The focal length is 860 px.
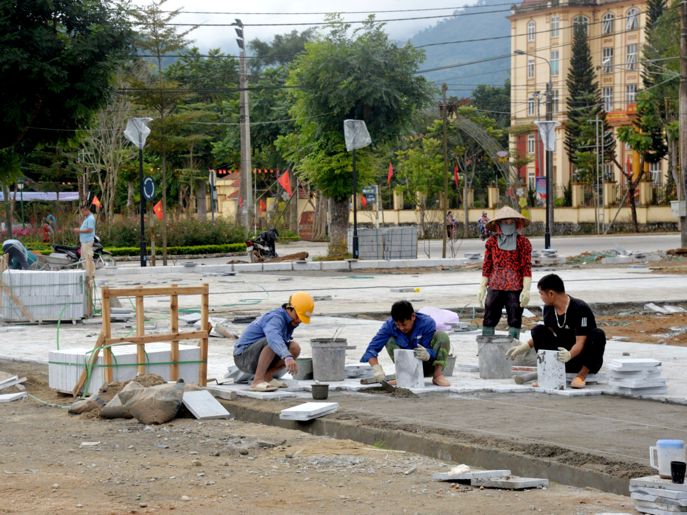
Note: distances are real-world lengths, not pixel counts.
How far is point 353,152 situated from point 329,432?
802 inches

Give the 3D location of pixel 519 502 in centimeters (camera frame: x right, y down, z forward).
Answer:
(96, 134, 467)

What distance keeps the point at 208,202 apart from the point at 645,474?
63751mm

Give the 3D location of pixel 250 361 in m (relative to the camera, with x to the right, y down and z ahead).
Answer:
(-0.86, 0.97, 7.96)

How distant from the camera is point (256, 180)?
54.7 metres

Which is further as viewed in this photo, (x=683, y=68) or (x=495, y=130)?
(x=495, y=130)

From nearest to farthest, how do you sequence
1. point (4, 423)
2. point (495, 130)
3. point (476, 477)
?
1. point (476, 477)
2. point (4, 423)
3. point (495, 130)

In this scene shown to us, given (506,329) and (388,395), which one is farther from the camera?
(506,329)

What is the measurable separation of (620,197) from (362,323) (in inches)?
1883

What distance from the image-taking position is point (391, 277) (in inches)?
910

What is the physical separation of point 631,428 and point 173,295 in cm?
421

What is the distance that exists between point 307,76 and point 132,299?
14291mm

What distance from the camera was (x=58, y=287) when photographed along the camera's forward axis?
45.0 ft

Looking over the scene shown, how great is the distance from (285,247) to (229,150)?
16.7 meters

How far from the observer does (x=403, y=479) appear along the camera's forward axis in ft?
17.1

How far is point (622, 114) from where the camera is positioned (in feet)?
242

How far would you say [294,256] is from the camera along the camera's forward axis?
91.4ft

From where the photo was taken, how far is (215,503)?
4.68 metres

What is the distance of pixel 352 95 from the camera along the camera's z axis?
95.2ft

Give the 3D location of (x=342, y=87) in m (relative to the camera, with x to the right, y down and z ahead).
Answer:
(-0.04, -5.71, 28.73)

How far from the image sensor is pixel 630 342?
35.3ft

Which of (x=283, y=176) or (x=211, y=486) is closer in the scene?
(x=211, y=486)

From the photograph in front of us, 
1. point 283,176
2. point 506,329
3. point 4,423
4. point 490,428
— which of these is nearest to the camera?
point 490,428
